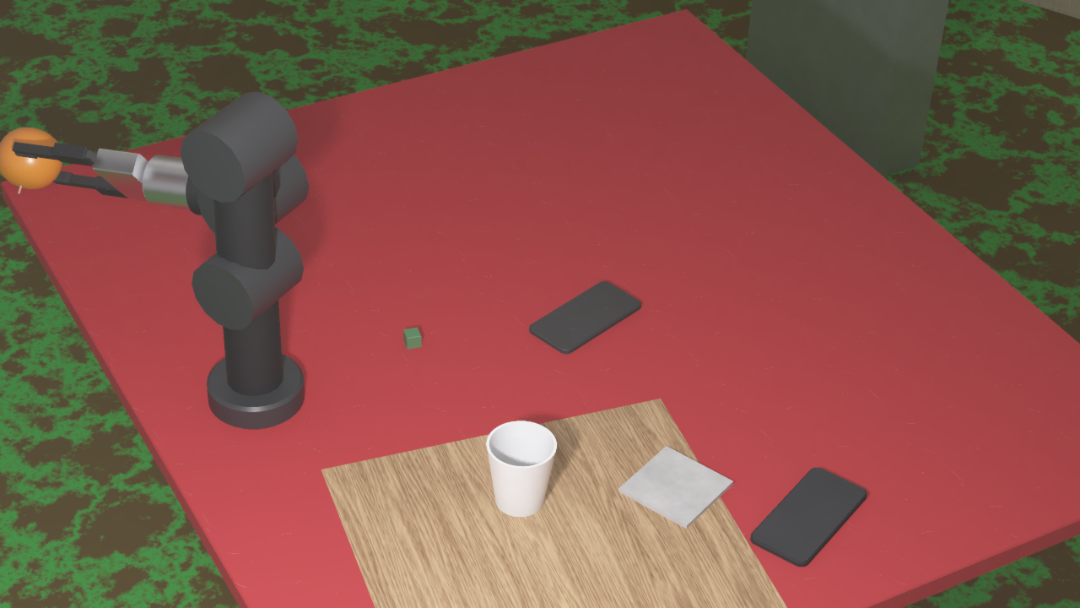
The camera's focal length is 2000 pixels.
depth at pixel <837, 485>	233 cm
d(the tile seen at <676, 486>, the cup seen at <521, 466>)	21 cm
the phone seen at <585, 317> camera depth	257 cm
